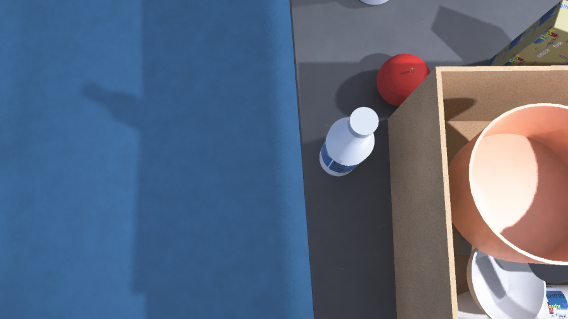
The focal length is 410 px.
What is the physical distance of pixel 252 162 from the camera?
159.1 centimetres

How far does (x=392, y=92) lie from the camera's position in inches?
24.00

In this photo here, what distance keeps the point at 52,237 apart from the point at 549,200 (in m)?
1.62

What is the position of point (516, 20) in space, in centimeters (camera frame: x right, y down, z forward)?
(39.3, -23.4, 68.6)

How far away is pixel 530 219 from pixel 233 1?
1501 mm

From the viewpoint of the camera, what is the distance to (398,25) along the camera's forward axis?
2.254 feet

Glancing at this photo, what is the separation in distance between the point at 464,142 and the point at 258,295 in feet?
3.54

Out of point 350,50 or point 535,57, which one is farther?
point 350,50

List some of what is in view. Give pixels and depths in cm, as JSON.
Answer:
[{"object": "bowl", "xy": [504, 287], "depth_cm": 55.1}, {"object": "bottle", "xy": [348, 142], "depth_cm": 46.9}]

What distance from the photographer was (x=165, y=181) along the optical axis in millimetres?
1583

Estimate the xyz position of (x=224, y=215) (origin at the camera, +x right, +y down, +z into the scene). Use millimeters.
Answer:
(-227, 215, 1559)

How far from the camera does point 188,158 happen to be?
1.60 meters

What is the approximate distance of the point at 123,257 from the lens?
60.56 inches

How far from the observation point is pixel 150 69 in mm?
1658

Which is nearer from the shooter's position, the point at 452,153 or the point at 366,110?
the point at 366,110

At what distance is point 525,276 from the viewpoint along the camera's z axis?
548mm

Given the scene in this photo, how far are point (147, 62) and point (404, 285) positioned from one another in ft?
4.70
